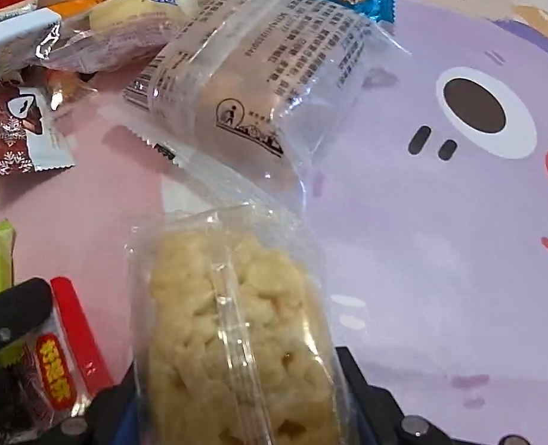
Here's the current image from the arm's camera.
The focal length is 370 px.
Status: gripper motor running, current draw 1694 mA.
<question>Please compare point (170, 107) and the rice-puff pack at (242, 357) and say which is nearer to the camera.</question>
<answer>The rice-puff pack at (242, 357).</answer>
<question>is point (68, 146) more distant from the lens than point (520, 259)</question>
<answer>Yes.</answer>
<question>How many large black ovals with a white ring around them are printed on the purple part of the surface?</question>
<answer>Just one.</answer>
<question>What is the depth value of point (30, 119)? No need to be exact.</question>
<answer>16 cm.</answer>
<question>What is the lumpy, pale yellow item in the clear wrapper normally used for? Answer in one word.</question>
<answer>Eating</answer>
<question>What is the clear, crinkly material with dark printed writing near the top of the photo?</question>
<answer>It is a plastic wrapper around a packaged item.</answer>
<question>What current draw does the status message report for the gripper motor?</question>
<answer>The reported current draw is 1694 mA.</answer>
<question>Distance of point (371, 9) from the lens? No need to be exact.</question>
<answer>15 cm.</answer>
